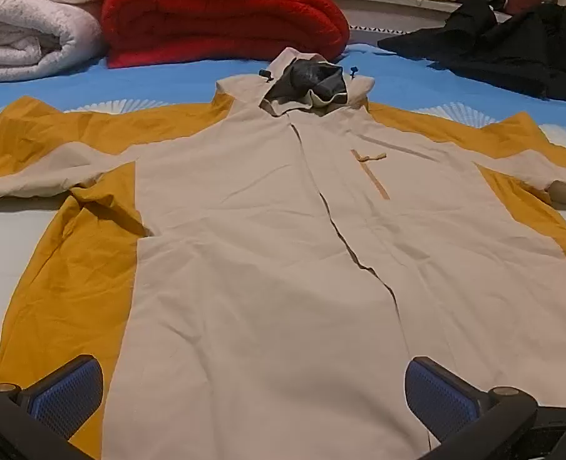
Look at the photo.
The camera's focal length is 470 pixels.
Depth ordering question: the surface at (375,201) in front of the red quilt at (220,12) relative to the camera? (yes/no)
Yes
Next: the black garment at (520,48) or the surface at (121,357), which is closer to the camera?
The surface at (121,357)
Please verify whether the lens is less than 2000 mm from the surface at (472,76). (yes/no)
Yes
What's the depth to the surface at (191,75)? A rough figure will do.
About 96 cm
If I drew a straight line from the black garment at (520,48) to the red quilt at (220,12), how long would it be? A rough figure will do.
About 79 cm
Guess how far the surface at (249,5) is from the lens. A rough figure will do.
About 97 cm
